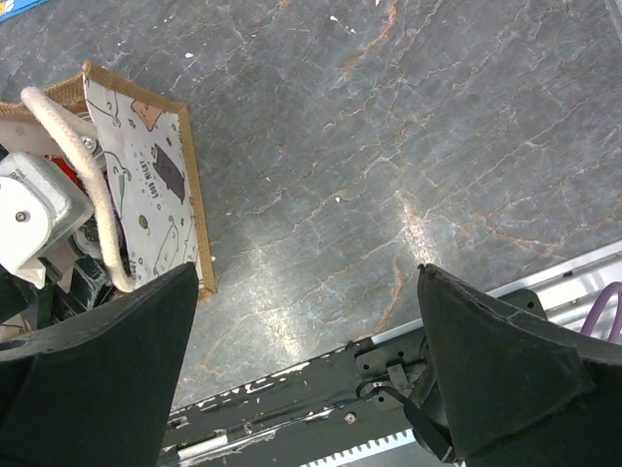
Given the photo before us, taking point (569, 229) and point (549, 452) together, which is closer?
point (549, 452)

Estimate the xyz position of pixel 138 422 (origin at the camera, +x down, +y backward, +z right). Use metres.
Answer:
(0.048, -0.098, -0.044)

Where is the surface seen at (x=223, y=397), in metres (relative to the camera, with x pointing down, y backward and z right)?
(0.196, -0.461, -0.104)

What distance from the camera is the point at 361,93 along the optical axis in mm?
402

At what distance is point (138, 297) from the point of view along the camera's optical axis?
10.7 cm

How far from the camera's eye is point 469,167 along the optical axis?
1.293ft

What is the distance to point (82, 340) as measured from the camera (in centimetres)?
7.9

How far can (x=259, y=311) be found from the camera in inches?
17.45

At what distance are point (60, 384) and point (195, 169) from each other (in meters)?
0.387

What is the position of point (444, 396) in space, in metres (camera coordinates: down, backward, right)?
(0.051, -0.121, 0.042)

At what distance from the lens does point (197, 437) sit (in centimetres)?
47.1

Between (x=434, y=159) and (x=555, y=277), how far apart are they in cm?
17.3

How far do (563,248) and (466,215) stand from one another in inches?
4.01

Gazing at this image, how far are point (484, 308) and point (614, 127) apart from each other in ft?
1.271

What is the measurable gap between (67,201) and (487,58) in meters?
0.385

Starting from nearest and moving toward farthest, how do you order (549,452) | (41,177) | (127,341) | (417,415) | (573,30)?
(549,452)
(127,341)
(41,177)
(417,415)
(573,30)

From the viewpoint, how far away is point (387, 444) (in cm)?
43.5

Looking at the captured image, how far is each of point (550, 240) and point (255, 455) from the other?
40.7 cm

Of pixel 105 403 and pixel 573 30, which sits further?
pixel 573 30

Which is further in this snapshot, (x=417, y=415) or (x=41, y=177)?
(x=417, y=415)

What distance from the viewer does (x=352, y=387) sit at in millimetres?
433

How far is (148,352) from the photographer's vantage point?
104 millimetres

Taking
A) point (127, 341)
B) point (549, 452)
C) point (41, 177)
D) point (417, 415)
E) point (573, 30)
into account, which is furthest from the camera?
point (573, 30)
